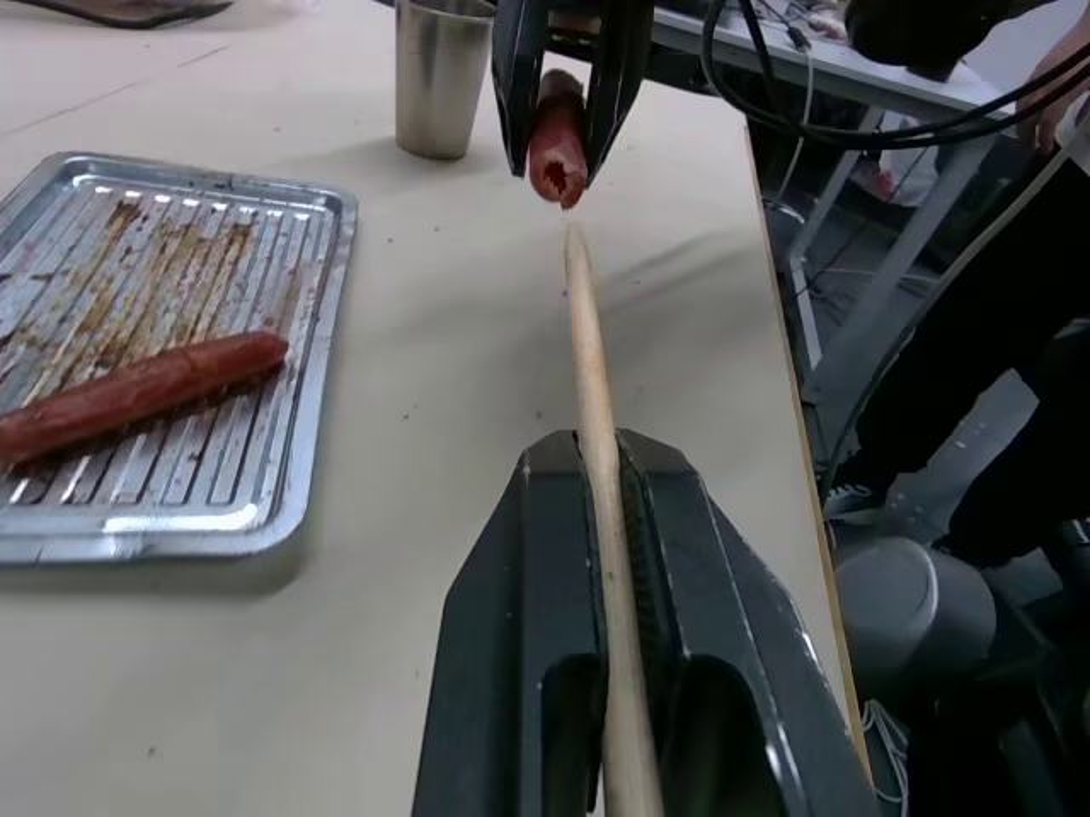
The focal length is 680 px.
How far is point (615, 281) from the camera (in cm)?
34.6
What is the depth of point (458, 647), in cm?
6.2
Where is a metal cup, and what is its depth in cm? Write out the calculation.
Position in the image: (443, 77)
Edge pixels: (395, 80), (482, 80)
Size in the image = 482 - 395 = 87 px
Actual size ≈ 5.1 cm
Depth = focal length * actual size / size in the image = 680 * 5.1 / 87 = 39.9 cm
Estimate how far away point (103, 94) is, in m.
0.385
